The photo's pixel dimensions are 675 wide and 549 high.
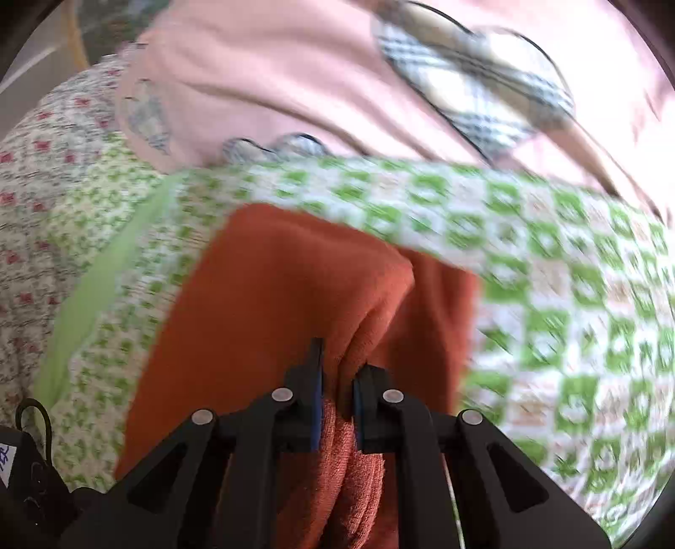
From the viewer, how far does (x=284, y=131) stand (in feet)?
0.99

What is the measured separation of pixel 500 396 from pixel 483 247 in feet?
0.39

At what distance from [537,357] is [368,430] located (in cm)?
14.8

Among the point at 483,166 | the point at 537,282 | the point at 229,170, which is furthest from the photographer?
the point at 229,170

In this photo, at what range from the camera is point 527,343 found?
0.469ft

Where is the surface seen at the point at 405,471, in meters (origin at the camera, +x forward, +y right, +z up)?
(0.048, 0.016, -0.045)

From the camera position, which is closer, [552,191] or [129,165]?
[552,191]

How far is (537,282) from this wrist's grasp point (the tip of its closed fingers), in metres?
0.16

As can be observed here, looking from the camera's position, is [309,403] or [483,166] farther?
[483,166]

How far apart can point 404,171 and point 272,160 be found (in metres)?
0.20

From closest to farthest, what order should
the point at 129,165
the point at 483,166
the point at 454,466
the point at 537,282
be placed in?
1. the point at 454,466
2. the point at 537,282
3. the point at 483,166
4. the point at 129,165

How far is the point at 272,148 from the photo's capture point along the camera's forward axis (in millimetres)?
332

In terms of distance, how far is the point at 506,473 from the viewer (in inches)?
1.76

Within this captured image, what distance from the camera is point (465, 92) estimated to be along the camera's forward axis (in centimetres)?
18.3

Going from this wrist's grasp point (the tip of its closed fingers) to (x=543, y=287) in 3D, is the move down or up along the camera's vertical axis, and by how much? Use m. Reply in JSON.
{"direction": "up", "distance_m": 0.031}

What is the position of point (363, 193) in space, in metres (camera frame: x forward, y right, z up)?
(0.261, 0.028, 0.091)

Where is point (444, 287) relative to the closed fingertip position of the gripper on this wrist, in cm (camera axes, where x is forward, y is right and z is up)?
(4.3, 7.4, 3.2)

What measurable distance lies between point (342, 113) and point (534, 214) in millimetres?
230

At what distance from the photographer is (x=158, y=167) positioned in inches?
19.18

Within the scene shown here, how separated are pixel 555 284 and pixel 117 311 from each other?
22.03 inches

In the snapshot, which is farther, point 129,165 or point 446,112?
point 129,165

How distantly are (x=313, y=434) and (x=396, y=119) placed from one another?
0.953ft

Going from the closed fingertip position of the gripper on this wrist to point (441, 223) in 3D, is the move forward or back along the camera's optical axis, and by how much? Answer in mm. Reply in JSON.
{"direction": "forward", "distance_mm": 90}

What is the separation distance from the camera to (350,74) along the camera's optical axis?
21.0 cm

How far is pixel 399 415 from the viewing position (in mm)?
69

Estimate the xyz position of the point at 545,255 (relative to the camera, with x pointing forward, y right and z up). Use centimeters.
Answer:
(16.4, 17.4, 2.1)

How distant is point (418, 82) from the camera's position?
195mm
